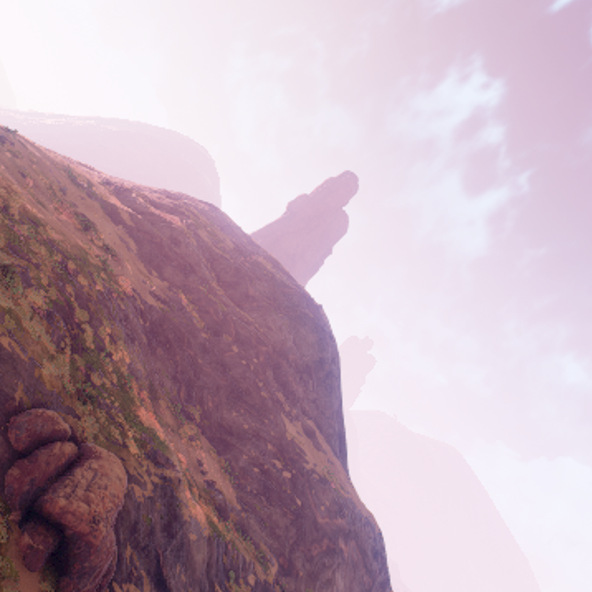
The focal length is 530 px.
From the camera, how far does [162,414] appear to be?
3070 cm

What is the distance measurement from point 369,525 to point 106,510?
30.5 metres

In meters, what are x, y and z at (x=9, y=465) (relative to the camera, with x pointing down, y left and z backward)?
(4.88, 8.52, -16.64)

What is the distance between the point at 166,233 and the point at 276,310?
14.6 meters

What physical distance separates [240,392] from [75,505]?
23.0 m

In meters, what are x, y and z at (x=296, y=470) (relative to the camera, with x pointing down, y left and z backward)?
(11.77, -0.01, -38.94)

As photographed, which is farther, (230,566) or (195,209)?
(195,209)

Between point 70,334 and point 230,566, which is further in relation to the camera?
point 230,566

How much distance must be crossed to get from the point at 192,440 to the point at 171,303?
10689 mm

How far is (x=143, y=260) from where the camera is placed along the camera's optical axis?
4036 centimetres

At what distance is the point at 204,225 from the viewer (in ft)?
186

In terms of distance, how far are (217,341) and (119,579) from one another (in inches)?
901

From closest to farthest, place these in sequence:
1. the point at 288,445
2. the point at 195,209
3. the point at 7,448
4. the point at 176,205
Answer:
the point at 7,448 → the point at 288,445 → the point at 176,205 → the point at 195,209

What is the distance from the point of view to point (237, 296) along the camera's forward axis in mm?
50574

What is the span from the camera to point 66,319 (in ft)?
77.3

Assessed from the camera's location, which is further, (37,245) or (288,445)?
(288,445)

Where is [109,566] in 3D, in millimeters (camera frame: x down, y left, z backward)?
(8273, 5845, -18042)

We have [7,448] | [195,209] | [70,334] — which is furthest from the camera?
[195,209]

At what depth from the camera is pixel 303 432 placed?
45982 millimetres

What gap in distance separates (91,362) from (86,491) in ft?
25.9

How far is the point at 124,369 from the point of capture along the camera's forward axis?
26718mm

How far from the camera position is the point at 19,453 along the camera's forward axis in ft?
56.3

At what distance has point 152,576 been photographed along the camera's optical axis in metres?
20.8
